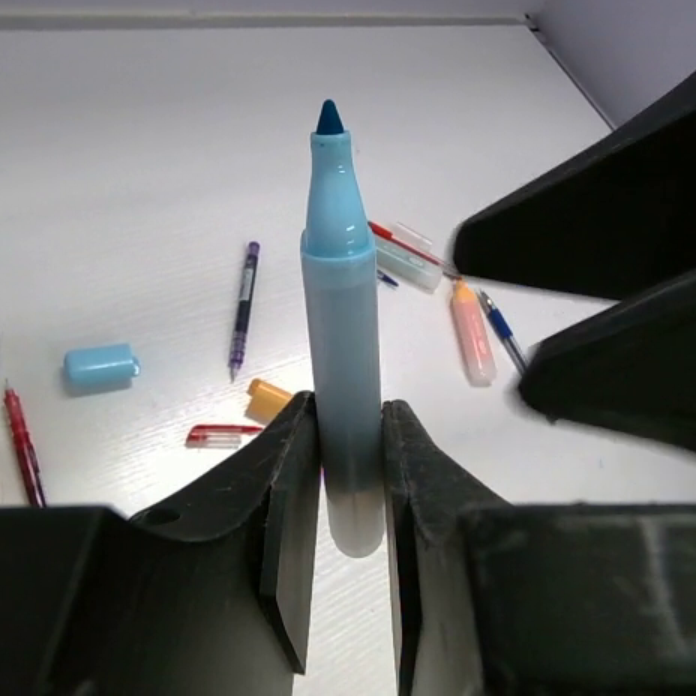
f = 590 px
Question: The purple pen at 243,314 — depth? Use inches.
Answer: Approximately 17.3in.

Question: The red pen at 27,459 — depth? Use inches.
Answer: Approximately 13.4in.

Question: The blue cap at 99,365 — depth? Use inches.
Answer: Approximately 14.6in.

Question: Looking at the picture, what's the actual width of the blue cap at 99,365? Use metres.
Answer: Probably around 0.025m.

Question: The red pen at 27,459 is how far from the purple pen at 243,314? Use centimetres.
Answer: Roughly 17.0cm.

